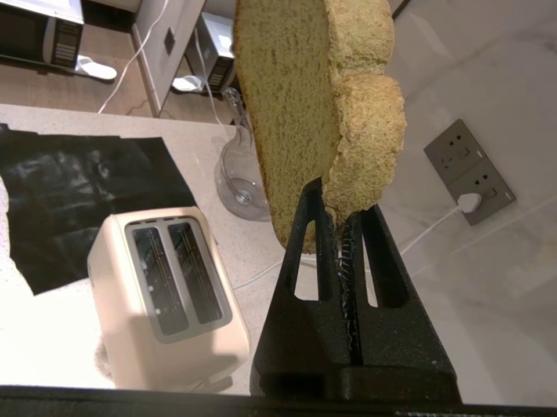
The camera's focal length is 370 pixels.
Question: Please tell me the depth of the cream two-slot toaster at pixel [170, 296] as seen from the camera. Use m.
Answer: 0.417

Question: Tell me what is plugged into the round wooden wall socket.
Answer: The wall socket is a grey rectangular panel rather than a round wooden one, and a white plug is in it.

Question: depth of the point at [14, 108]
Use m.
Answer: 0.607

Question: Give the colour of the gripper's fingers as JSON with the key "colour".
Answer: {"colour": "black"}

Question: Tell me how far into the scene the point at [21, 266] sits, measured from the camera. Use m.
Answer: 0.504

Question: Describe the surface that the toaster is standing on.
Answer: The toaster is standing on a pale, light-coloured countertop.

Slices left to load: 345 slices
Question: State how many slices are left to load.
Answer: There are 345 slices left to load.

Question: How far into the scene is the point at [185, 360], counting from the camera in m?
Answer: 0.393

